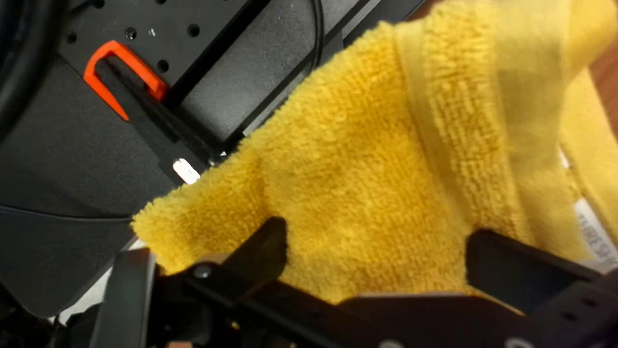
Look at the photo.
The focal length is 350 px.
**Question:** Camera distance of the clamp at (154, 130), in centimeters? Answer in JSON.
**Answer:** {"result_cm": 18.6}

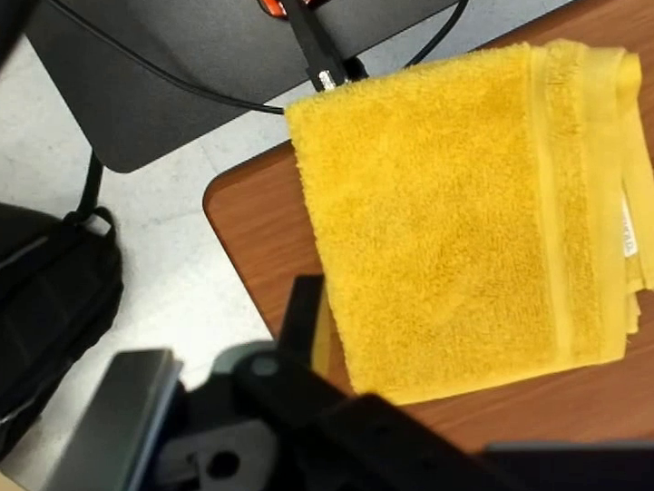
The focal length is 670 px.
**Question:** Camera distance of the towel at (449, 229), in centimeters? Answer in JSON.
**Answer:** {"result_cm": 32.7}

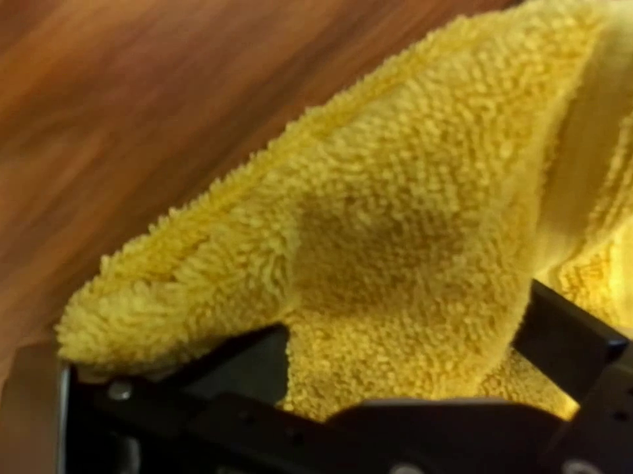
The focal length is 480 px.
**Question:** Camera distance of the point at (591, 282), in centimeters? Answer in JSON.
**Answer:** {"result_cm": 14.8}

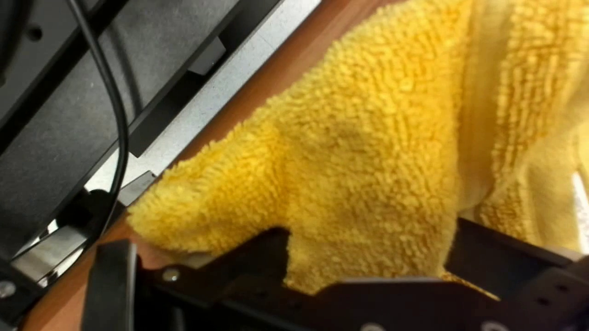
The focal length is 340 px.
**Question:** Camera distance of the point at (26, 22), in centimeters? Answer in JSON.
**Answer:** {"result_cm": 13.9}

